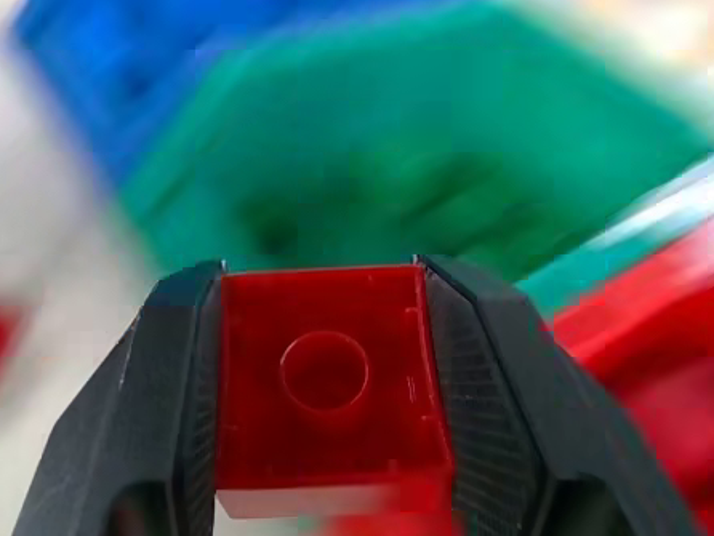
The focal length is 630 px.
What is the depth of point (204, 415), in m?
0.070
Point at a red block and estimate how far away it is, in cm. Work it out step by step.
Location: (332, 413)
Endpoints: (325, 271), (336, 512)
Size in pixels = √((336 − 325)² + (512 − 271)²) = 241 px
Real size ≈ 3.4 cm
Depth = focal length × real size / size in pixels = 630 × 3.4 / 241 = 8.9 cm
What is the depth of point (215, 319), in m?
0.087
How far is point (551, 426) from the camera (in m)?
0.060
